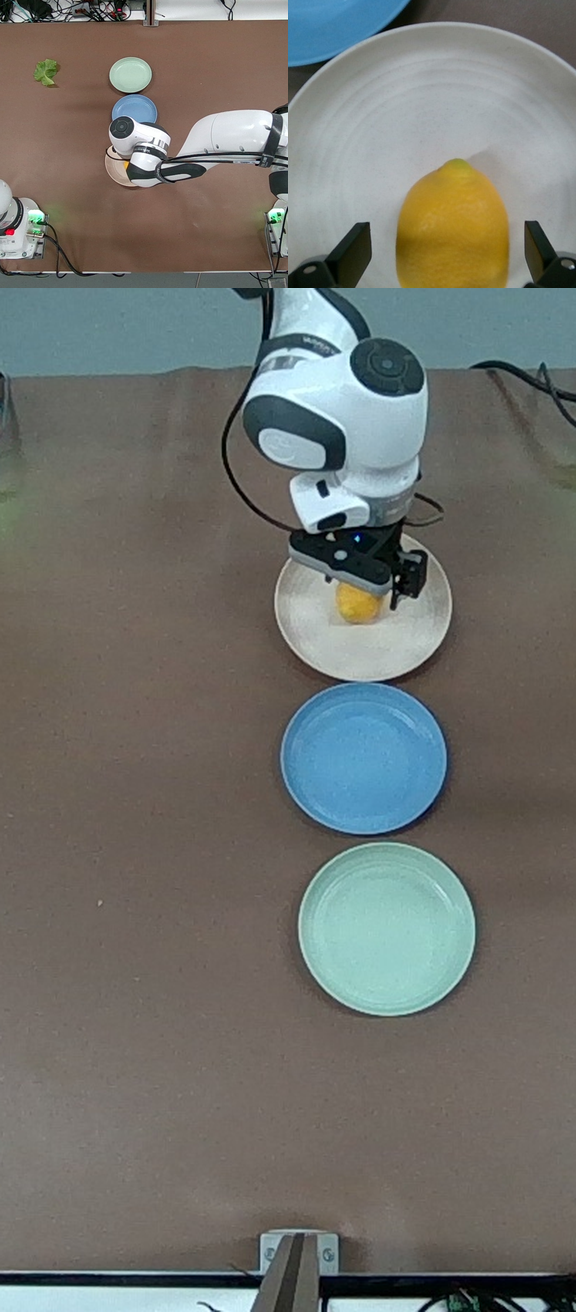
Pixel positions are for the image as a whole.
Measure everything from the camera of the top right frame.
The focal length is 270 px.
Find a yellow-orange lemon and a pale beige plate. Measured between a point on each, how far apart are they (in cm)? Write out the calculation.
Yellow-orange lemon: at (453, 228), depth ≈ 12.6 cm
Pale beige plate: at (554, 135), depth ≈ 16.8 cm
Offset across the image ≈ 7.5 cm
Depth offset = 16.8 - 12.6 = 4.2 cm
Straight-line distance = √(offset across the image² + depth offset²) = √(7.5² + 4.2²) = 8.6 cm
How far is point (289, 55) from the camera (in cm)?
15.4
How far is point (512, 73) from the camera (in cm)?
16.1
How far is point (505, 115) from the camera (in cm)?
17.2
